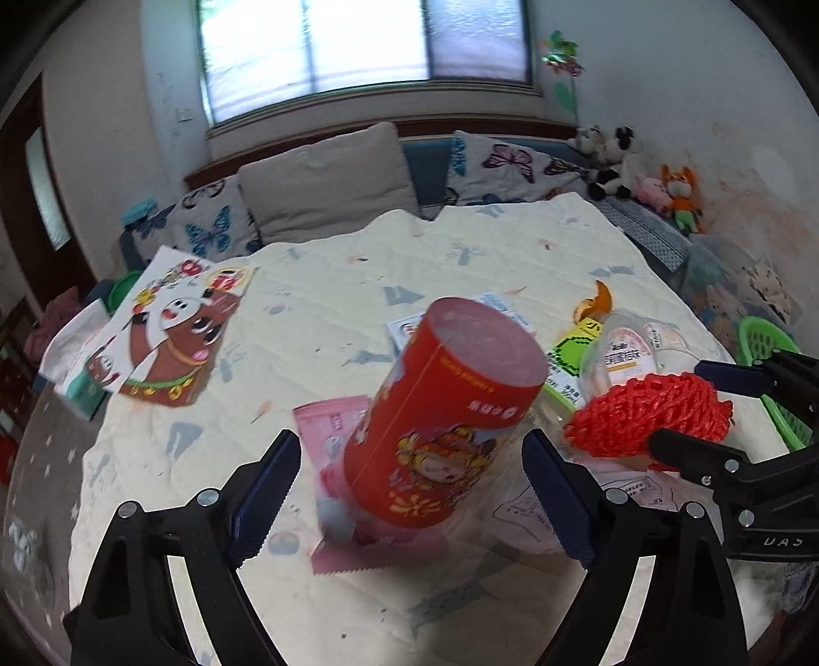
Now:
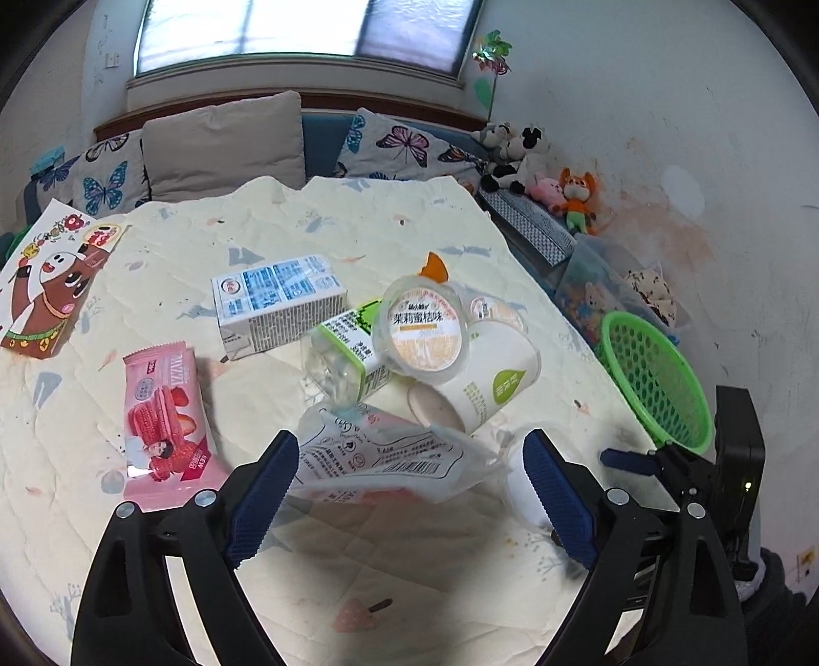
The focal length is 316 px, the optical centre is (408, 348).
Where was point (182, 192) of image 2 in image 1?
[295, 231]
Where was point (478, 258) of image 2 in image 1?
[625, 278]
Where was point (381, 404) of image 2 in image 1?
hidden
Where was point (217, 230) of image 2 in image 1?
[362, 268]
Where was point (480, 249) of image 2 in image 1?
[624, 267]
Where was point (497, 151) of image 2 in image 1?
[595, 157]
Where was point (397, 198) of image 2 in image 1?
[534, 221]
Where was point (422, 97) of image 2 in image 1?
[507, 110]
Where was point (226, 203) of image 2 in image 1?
[362, 239]
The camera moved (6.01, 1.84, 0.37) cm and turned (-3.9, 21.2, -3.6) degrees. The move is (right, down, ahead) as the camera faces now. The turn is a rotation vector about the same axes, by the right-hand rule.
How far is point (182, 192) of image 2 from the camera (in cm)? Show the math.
Match in image 1: (295, 231)
Lens distortion: too large to triangulate
Depth by eye ≈ 77.3 cm
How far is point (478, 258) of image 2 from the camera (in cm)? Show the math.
Match in image 1: (625, 278)
Lens distortion: too large to triangulate
Depth by eye ≈ 43.0 cm
